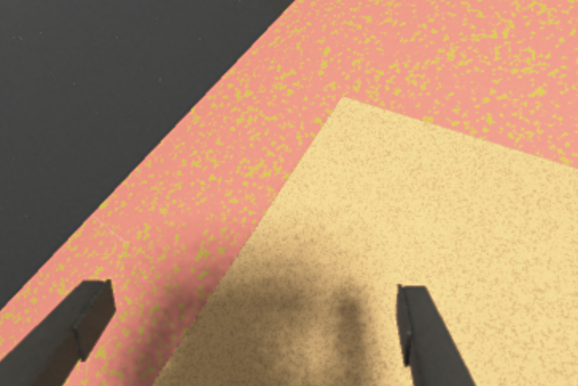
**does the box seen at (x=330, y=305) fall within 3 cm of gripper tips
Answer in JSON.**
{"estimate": false}

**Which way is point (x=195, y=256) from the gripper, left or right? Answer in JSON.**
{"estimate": "left"}

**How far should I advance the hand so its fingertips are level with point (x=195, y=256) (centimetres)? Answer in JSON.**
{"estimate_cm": 10.3}

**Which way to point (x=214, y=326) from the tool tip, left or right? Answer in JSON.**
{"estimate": "left"}

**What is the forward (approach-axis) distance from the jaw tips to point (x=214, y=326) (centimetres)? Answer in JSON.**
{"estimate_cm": 5.4}

